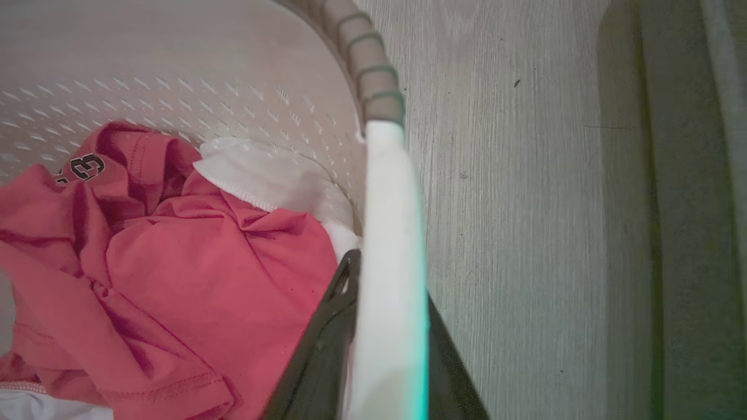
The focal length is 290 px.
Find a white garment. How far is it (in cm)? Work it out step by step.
Position in the image: (265, 175)
Edge pixels: (270, 211), (304, 157)
Apparent size = √((304 − 270)² + (211 − 157)²) = 64 px
Actual size ≈ 3.9 cm
Distance = focal length × actual size ÷ apparent size = 290 × 3.9 ÷ 64 = 17.7 cm
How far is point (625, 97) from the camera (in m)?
0.222
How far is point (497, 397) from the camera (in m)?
0.196
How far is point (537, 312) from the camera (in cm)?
20.4
